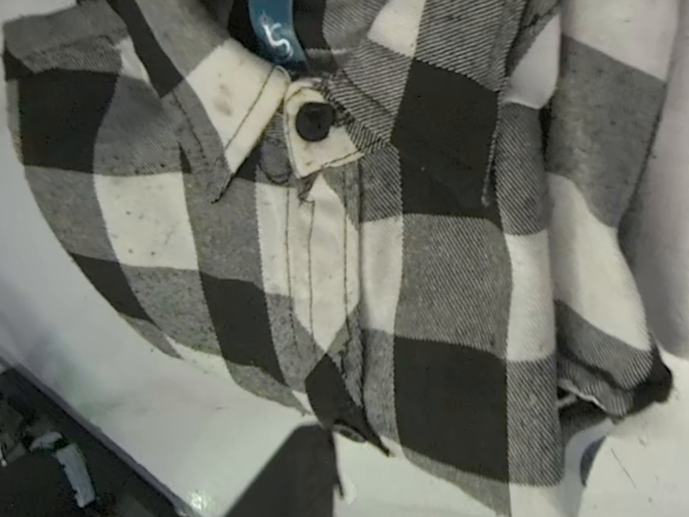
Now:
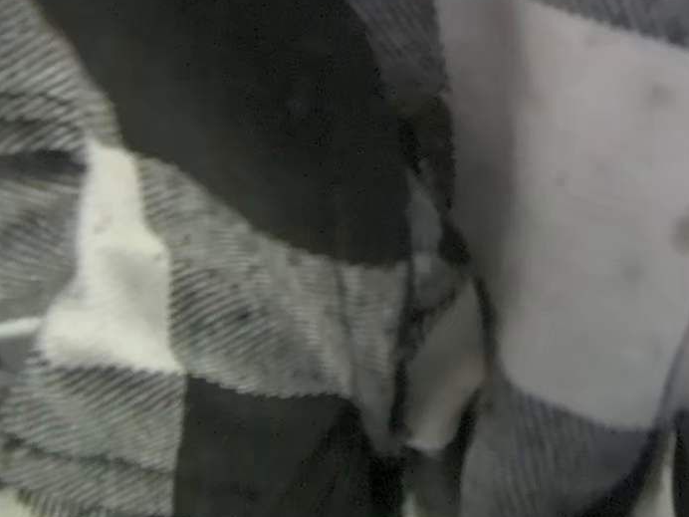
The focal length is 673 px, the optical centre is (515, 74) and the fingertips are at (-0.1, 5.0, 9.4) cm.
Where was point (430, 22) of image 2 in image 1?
out of view
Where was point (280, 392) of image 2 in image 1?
[454, 68]
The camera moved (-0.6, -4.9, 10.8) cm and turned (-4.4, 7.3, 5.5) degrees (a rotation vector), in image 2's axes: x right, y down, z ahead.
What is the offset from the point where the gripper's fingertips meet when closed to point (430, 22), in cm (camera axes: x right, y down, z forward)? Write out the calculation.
Same point in image 1: out of view, so can't triangulate
Depth ≈ 7.8 cm
Right of the camera = (x - centre x) * depth / focal length = (430 - 515) * 7.8 / 673 = -1.0 cm
Down from the camera = (y - centre y) * depth / focal length = (22 - 74) * 7.8 / 673 = -0.6 cm
Offset = (right, down, depth) - fingertips = (-1.0, -0.6, 7.8) - (-0.1, 5.0, 9.4) = (-0.9, -5.6, -1.6) cm
Would the fingertips close on that exact spot? no
